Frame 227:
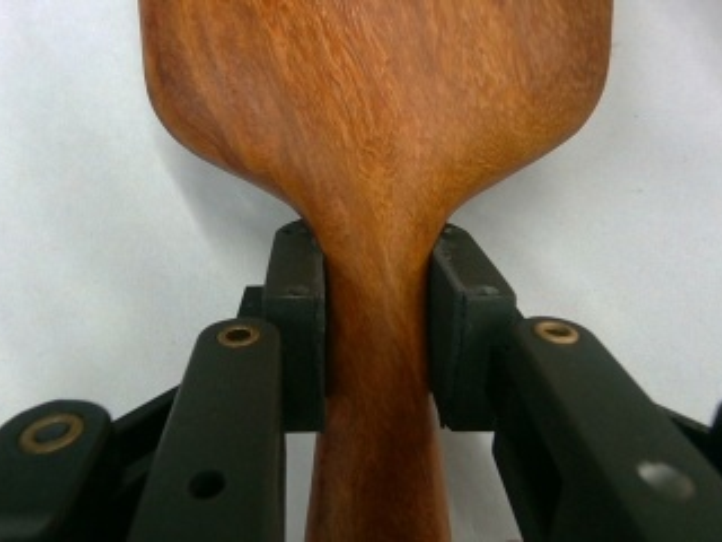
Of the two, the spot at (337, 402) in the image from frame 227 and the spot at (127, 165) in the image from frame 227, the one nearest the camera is the spot at (337, 402) in the image from frame 227.
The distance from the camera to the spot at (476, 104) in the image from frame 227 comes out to 73 millimetres.
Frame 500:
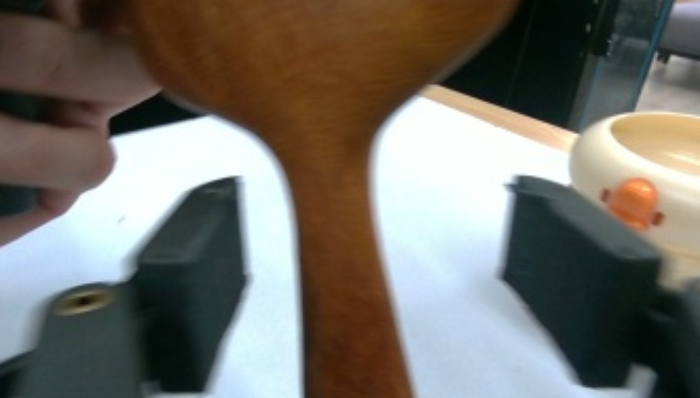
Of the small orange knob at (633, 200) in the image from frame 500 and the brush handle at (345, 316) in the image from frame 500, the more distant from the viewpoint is the small orange knob.
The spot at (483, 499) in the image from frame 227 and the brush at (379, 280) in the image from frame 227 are 62 millimetres apart.
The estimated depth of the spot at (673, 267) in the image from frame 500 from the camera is 198 millimetres.
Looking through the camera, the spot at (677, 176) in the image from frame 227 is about 117 millimetres away.
